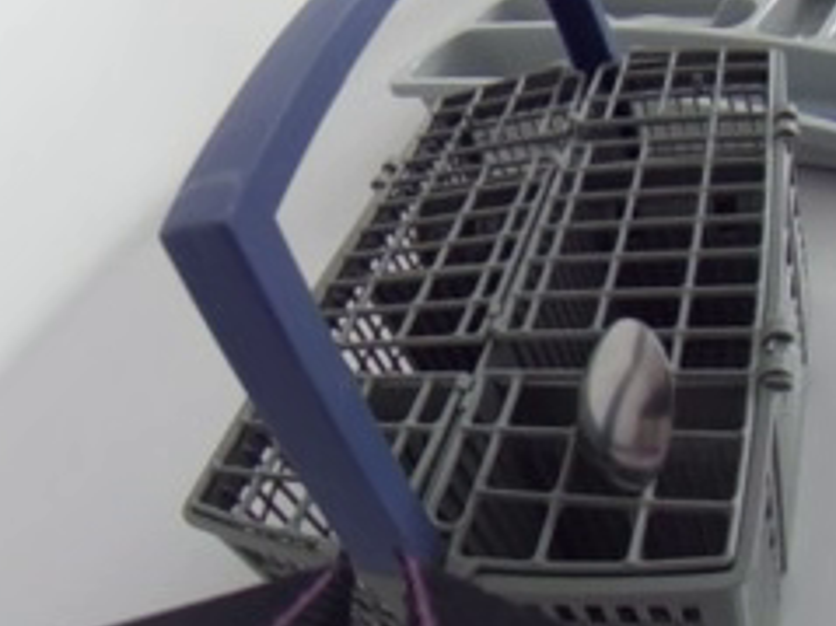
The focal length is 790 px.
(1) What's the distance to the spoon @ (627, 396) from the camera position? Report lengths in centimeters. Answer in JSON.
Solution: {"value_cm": 15.4}
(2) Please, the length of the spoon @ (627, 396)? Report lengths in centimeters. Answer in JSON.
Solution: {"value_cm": 3.4}
